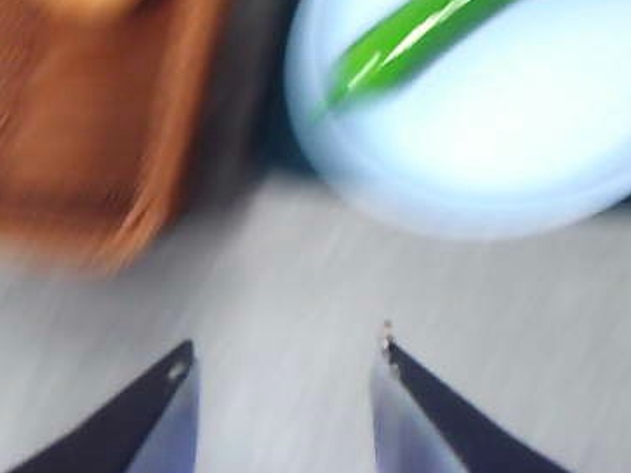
### aim check on the plate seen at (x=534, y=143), tolerance 50 millimeters
nope

### How far in the gripper's pointing direction does the plate lie beyond the fingertips? Answer in millimeters.
226 millimeters

